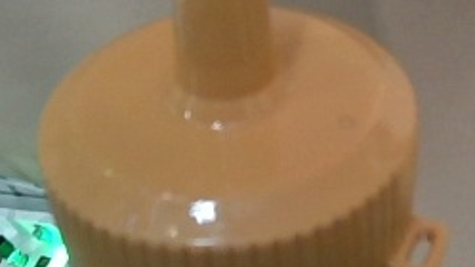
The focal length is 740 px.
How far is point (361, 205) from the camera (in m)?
0.087
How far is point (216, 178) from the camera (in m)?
0.085
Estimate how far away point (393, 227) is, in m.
0.094
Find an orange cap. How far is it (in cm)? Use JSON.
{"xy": [226, 149], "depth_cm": 8.9}
